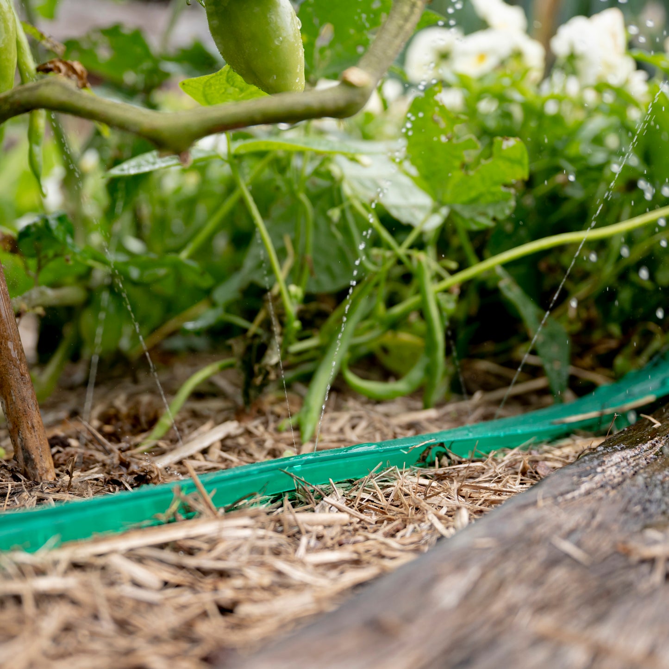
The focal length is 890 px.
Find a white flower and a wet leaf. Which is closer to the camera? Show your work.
White flower: at (598, 51), depth ≈ 62.9 cm
Wet leaf: at (547, 338), depth ≈ 56.0 cm
Comparison: 56.0 < 62.9
Closer to the camera: wet leaf
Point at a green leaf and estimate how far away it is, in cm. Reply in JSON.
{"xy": [247, 147], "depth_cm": 46.0}
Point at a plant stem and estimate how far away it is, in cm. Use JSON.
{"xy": [265, 240], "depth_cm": 48.1}
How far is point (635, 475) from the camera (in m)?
0.371
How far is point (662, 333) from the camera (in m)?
0.595
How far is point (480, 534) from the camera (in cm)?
32.9
